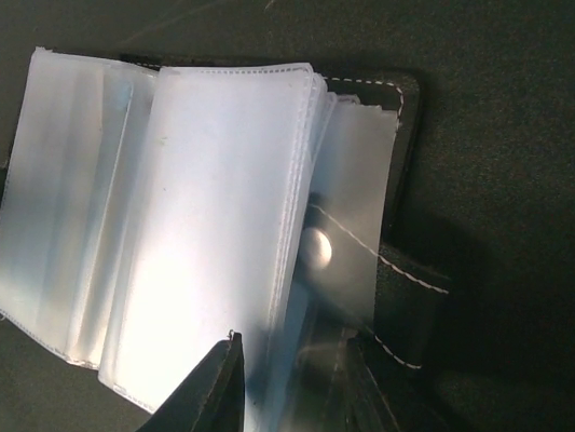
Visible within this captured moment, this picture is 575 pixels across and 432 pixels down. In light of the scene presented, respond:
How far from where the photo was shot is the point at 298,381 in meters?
0.096

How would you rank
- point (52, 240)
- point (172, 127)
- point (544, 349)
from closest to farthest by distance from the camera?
point (544, 349) → point (172, 127) → point (52, 240)

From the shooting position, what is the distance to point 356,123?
93 mm

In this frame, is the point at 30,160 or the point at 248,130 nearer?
the point at 248,130

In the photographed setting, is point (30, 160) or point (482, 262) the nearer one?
point (482, 262)

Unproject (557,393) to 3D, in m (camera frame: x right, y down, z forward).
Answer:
(0.050, 0.033, 0.079)

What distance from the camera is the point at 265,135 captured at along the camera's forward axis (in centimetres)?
8.9

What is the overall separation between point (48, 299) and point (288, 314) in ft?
0.298

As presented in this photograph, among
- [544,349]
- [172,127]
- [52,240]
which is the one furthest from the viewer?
[52,240]

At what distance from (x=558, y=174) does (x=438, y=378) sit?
0.156 feet

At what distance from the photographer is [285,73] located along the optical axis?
89mm

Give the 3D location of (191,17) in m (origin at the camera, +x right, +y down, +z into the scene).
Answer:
(-0.030, -0.062, 0.130)

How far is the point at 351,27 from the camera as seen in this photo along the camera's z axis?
4.08 inches

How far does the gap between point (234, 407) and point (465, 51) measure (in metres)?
0.089

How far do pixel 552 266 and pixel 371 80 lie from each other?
5.5cm

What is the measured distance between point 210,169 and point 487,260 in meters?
0.063

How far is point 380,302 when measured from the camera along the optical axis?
90mm

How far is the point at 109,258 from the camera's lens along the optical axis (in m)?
0.124

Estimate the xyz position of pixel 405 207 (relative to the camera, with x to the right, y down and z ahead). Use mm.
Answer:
(26, -2, 95)

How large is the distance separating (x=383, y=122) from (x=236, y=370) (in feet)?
0.204

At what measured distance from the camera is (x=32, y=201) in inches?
5.66

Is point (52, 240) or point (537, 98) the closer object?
point (537, 98)

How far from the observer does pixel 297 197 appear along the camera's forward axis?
8.6 cm
